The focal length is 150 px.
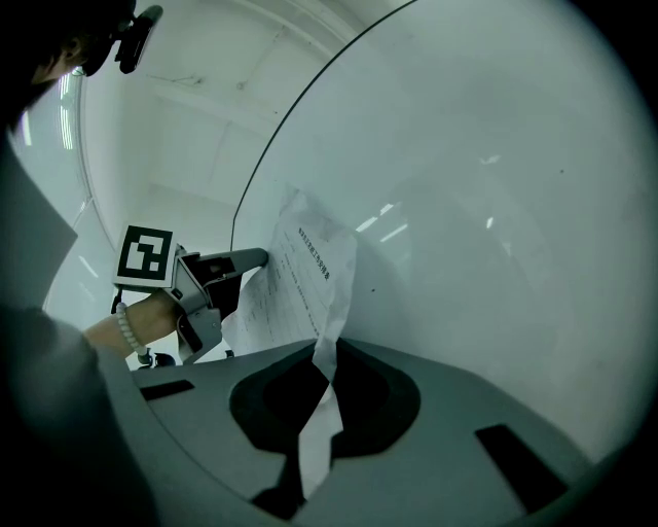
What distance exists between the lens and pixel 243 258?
0.189 meters

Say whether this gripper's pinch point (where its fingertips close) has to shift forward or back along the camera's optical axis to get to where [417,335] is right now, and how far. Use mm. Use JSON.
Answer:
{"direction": "back", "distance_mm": 34}

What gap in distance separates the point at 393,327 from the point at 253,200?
459 mm

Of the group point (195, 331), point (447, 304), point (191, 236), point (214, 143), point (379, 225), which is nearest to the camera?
point (447, 304)

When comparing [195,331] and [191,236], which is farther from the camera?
[191,236]

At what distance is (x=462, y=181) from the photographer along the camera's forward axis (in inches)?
2.49

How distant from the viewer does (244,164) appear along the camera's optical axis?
2087 mm

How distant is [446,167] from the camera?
0.069 meters

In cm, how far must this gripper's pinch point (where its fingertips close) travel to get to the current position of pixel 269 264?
13.9

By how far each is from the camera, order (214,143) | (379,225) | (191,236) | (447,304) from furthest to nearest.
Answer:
(191,236) → (214,143) → (379,225) → (447,304)

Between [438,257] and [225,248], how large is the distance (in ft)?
10.171

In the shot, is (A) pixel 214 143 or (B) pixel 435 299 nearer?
(B) pixel 435 299

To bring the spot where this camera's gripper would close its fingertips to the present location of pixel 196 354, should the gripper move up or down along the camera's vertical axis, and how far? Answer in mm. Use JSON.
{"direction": "down", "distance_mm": 48}

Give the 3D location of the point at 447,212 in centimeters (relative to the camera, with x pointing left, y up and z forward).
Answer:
(-6.2, 2.6, 6.9)

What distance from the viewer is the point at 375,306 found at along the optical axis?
0.309ft

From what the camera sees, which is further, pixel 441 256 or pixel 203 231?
pixel 203 231

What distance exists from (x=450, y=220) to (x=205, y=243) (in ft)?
10.179

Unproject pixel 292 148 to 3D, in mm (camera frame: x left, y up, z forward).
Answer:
(71, 211, 247)

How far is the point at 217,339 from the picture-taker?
151 mm

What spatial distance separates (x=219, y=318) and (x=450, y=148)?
26.3cm

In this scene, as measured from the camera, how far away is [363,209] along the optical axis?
4.39 inches

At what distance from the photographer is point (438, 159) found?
7.3 centimetres

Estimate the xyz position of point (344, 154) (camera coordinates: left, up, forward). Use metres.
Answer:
(-0.014, 0.106, 0.136)

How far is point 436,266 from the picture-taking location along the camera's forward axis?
7.1 centimetres

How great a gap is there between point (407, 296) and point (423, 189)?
6.3cm

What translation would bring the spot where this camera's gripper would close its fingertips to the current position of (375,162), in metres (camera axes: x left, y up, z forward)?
(-0.042, 0.132, 0.001)

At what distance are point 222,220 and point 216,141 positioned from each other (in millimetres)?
1398
